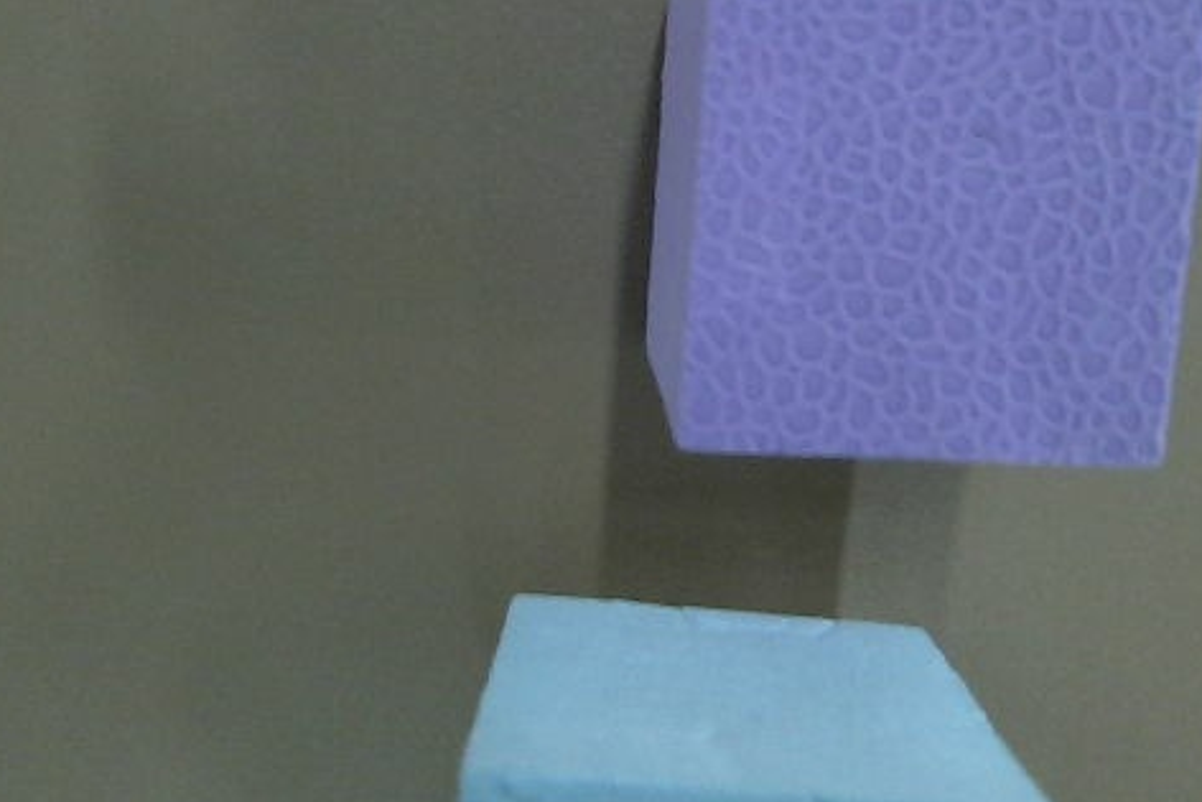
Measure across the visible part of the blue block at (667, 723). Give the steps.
True size ~ 5.9 cm
Opposite edges: (474, 723), (991, 723)
Apparent size = 991 - 474 = 517 px
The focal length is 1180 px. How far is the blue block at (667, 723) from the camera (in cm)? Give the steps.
Depth = focal length * true size / apparent size = 1180 * 5.9 / 517 = 13.5 cm
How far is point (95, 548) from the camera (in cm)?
20.2
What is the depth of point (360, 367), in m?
0.200
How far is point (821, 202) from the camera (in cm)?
13.9
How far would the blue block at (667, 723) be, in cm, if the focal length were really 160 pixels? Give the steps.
Depth = focal length * true size / apparent size = 160 * 5.9 / 517 = 1.8 cm
